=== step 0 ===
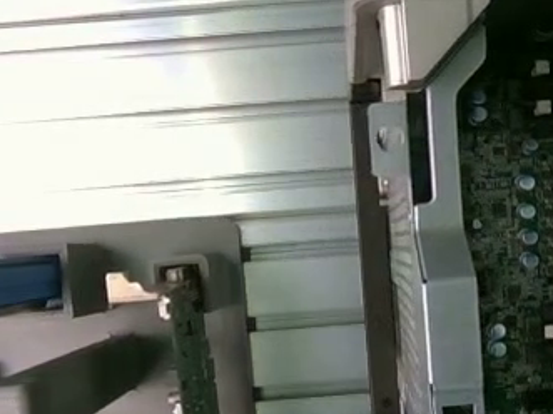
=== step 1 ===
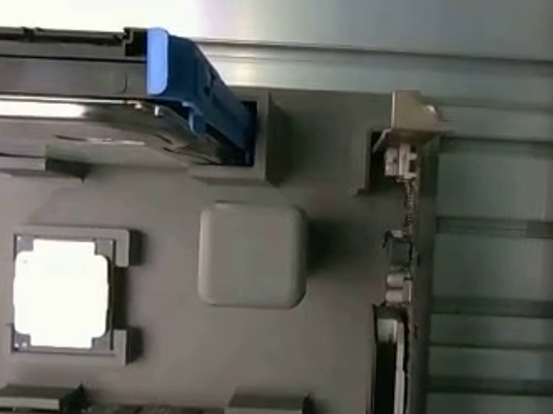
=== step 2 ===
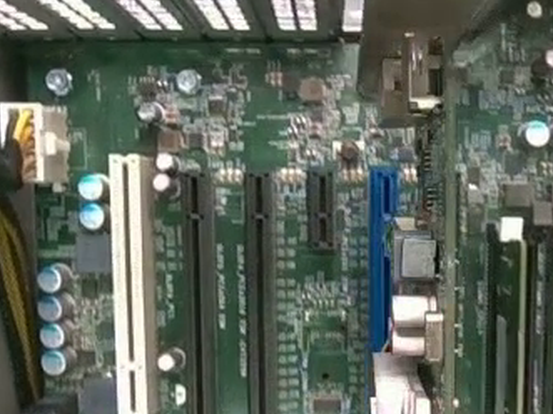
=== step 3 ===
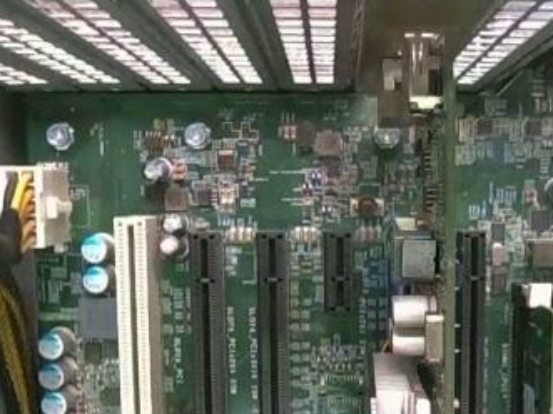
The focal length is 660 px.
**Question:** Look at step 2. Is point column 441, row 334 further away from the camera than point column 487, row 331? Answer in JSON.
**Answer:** {"estimate": false}

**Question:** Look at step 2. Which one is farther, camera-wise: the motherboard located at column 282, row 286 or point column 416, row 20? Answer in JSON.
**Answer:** {"estimate": "motherboard located at column 282, row 286"}

